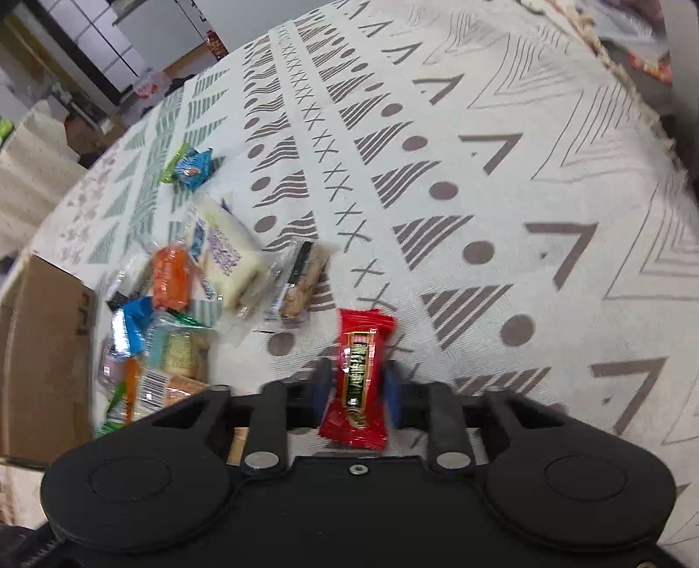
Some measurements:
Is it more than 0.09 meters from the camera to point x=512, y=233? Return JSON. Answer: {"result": true}
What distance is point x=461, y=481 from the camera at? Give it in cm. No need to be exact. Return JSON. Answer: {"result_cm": 5}
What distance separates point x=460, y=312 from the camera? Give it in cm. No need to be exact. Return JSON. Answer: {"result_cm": 15}
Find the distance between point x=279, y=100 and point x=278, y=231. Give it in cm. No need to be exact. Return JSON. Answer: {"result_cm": 17}
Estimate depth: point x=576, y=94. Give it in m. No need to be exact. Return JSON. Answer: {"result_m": 0.16}
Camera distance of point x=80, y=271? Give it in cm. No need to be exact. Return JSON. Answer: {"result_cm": 32}
